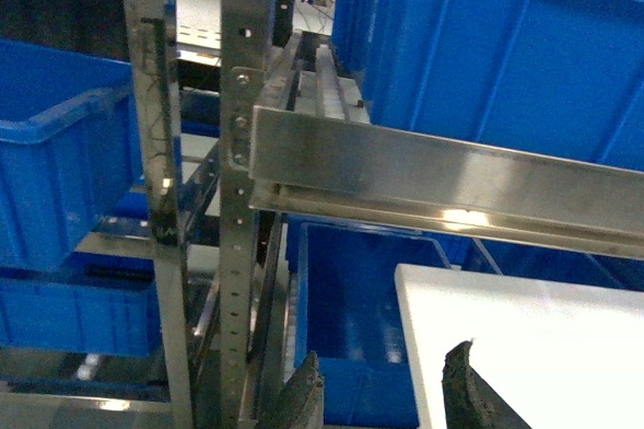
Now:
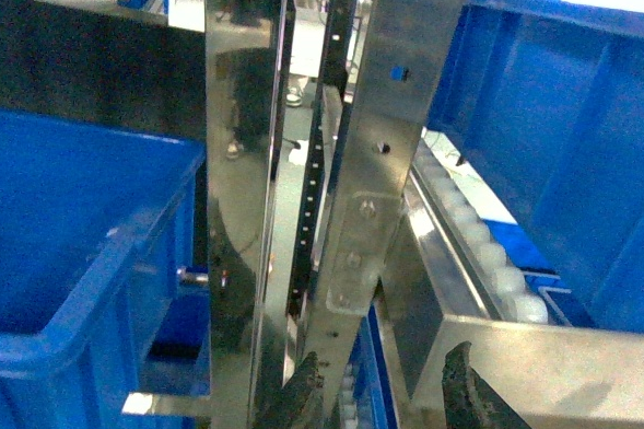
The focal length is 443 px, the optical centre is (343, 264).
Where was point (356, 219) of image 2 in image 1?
[237, 88]
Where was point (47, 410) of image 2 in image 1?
[28, 181]
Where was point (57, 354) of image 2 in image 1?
[32, 130]
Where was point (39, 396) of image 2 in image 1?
[23, 168]
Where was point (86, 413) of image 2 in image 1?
[55, 200]
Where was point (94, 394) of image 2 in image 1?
[60, 187]
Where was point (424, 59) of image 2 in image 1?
out of view
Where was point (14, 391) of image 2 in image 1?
[8, 161]
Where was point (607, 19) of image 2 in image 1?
out of view
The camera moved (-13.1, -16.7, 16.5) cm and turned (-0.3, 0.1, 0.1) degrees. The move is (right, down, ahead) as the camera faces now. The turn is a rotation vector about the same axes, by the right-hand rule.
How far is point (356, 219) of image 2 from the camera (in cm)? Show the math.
Match in image 1: (237, 88)
Lens distortion: small
Corrected for the turn = (237, 88) rotated by (0.3, -0.1, -0.1) degrees = (236, 85)
Disparity in y = 85 - 219 = -134 px
Pixels from centre = 85 - 264 = -179 px
Depth = (focal length * move down - pixels from centre * move ahead) / disparity = (443 * (-16.7) - (-179) * 16.5) / (-134) = (-7398.1 - (-2953.5)) / (-134) = -4444.6 / (-134) = 33.2 cm
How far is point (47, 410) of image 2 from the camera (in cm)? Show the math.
Match in image 1: (28, 181)
Lens distortion: small
Corrected for the turn = (28, 181) rotated by (0.3, -0.1, -0.1) degrees = (26, 179)
Disparity in y = 179 - 410 = -231 px
Pixels from centre = 179 - 264 = -85 px
Depth = (focal length * move down - pixels from centre * move ahead) / disparity = (443 * (-16.7) - (-85) * 16.5) / (-231) = (-7398.1 - (-1402.5)) / (-231) = -5995.6 / (-231) = 26.0 cm
